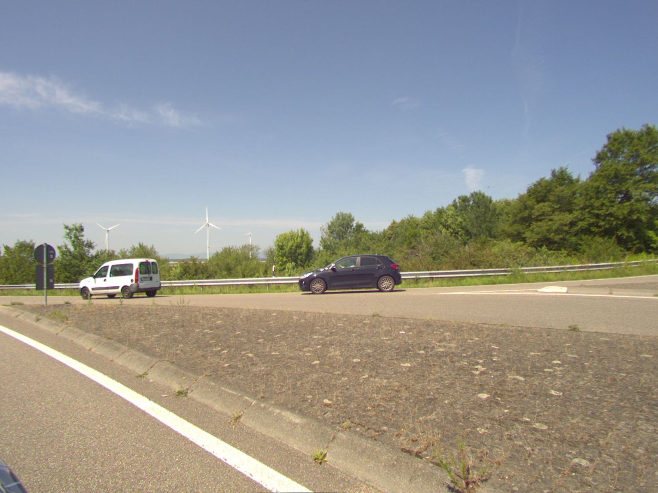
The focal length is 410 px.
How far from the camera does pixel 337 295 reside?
1474 centimetres

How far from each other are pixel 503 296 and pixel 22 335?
11.6 metres

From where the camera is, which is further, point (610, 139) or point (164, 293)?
point (610, 139)

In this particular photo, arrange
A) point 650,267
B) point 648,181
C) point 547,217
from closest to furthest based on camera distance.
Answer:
point 650,267
point 648,181
point 547,217

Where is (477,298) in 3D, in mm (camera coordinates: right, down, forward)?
(4044, 1379, 11488)

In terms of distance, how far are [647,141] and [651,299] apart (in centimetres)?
2601

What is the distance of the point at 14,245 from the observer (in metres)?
41.5

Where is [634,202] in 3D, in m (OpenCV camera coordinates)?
(20.09, -2.84, 28.36)

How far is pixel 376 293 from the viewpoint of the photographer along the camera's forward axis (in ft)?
49.4

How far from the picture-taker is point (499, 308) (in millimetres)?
9389

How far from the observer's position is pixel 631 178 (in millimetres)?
30506

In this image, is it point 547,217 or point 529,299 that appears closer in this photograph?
point 529,299

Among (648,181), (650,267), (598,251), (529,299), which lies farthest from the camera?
(648,181)

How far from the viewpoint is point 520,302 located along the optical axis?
10.2 m

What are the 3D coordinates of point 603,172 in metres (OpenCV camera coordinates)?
(20.06, -5.29, 31.39)

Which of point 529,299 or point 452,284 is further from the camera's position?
point 452,284

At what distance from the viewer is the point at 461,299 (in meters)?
11.1

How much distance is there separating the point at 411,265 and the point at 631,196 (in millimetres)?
24929

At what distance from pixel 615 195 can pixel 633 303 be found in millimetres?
24725

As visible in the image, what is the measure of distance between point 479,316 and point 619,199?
1090 inches

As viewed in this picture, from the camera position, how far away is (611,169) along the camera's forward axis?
3009cm

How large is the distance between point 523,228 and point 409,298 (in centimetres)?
2660

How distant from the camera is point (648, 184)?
2901cm
